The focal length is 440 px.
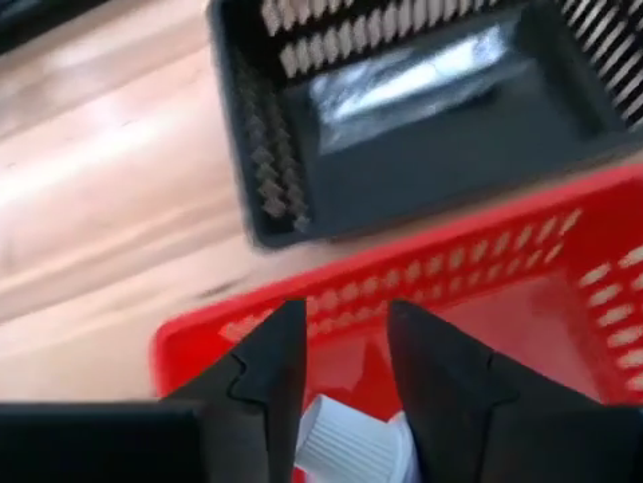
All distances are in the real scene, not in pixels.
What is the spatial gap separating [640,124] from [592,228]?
60 mm

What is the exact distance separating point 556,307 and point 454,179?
0.212 ft

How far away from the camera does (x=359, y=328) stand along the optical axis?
0.18 meters

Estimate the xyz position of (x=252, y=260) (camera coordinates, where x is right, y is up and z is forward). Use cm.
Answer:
(-3.2, -0.9, 20.0)

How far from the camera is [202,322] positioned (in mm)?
135

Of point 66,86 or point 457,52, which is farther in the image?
point 66,86

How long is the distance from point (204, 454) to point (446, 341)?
5.3cm

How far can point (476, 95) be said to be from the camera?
0.19m

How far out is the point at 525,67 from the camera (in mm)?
194

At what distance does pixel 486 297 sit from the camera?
0.17 meters

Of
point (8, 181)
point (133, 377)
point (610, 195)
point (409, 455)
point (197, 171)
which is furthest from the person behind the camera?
point (8, 181)

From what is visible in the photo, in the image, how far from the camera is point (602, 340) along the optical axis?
154 millimetres

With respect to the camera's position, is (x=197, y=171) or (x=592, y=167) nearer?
(x=592, y=167)

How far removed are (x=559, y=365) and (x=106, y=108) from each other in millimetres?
259

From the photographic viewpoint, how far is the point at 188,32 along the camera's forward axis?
9.84 inches

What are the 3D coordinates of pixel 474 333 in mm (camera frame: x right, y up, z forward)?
(59, -35, 168)

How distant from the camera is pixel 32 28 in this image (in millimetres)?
272
